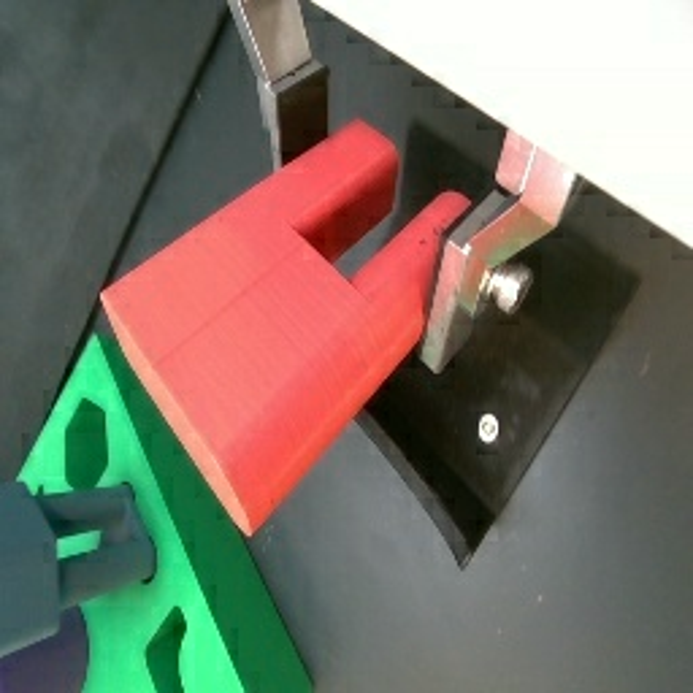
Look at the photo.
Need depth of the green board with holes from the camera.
23.3 cm

